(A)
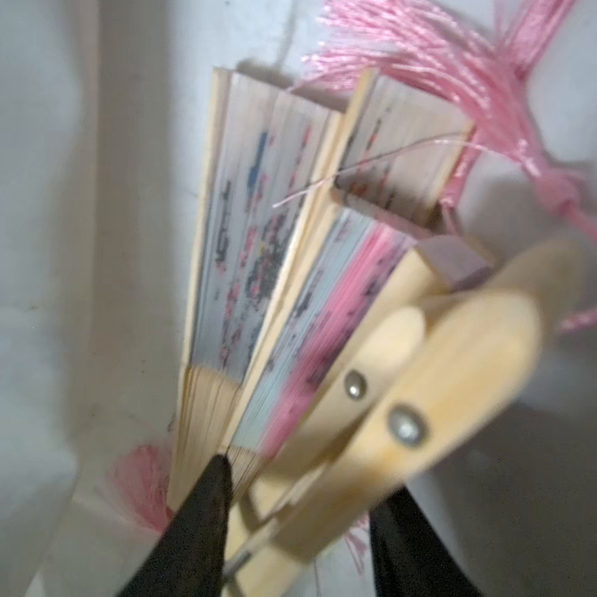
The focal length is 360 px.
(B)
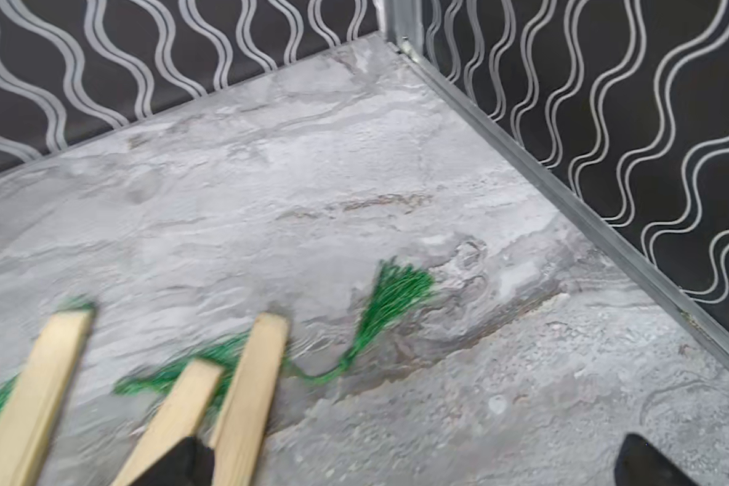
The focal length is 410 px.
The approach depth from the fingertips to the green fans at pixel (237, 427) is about 9.9 centimetres.
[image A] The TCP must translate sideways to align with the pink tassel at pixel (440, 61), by 2.9 centimetres right.
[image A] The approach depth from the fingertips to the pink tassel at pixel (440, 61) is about 2.5 centimetres.
